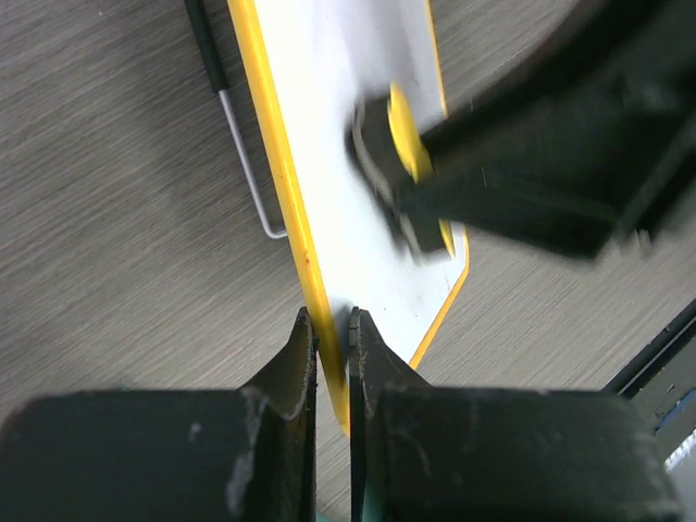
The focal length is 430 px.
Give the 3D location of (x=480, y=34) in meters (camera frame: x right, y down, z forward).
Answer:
(0.100, -0.175, 0.323)

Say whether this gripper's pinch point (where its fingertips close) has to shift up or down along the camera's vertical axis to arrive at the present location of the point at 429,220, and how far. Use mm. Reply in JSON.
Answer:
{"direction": "up", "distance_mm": 36}

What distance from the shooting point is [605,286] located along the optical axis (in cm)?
41.4

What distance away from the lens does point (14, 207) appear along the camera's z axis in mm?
233

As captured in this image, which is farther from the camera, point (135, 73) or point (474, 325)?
point (474, 325)

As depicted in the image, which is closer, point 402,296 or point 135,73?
point 402,296

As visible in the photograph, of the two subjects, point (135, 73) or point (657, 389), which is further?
point (657, 389)

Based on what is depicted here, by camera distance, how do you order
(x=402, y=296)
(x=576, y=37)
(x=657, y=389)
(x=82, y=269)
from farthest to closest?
(x=657, y=389) → (x=82, y=269) → (x=402, y=296) → (x=576, y=37)

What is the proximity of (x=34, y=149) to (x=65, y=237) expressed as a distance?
5.0 cm

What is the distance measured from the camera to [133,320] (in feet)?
0.87

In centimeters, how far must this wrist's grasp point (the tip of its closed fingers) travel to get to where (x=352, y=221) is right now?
3.7

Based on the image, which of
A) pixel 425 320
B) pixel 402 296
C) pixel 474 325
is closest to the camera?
pixel 402 296

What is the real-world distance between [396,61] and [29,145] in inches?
8.08

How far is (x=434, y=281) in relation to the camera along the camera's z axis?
0.821 feet

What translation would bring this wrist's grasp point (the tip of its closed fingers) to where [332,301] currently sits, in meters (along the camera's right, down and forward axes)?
(-0.002, -0.006, -0.011)

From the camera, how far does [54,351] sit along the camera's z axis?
25.1 centimetres

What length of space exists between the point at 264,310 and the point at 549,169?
0.668ft

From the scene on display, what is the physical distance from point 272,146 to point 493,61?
27.7cm

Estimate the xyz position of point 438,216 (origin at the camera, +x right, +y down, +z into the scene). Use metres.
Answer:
(0.036, -0.019, 0.171)

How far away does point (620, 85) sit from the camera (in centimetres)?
12.5

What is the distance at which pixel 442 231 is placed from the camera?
0.18 m

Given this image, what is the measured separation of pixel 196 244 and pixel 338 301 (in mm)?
161

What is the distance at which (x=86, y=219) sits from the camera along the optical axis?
24.7cm

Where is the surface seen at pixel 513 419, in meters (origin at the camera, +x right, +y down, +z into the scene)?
(0.013, 0.013, 0.034)

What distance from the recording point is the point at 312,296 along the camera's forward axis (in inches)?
5.24

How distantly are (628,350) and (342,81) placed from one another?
435 mm

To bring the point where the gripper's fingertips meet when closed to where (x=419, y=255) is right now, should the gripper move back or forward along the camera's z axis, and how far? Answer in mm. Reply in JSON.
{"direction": "forward", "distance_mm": 38}
